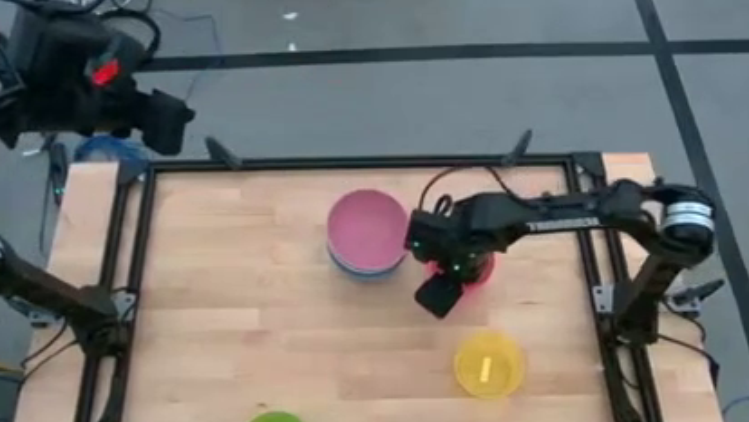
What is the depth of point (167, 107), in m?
0.597
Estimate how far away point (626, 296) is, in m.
0.908
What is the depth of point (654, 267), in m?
0.780
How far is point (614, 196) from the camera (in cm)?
70.1
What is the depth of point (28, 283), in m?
0.754
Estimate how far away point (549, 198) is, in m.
0.755
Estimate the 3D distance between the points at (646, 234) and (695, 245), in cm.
5.6
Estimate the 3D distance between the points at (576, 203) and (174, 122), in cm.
49.0
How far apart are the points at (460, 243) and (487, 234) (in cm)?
4.3
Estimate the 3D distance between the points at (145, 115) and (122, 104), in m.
0.033
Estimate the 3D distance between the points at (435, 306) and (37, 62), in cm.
63.5
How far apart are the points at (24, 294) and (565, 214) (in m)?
0.715
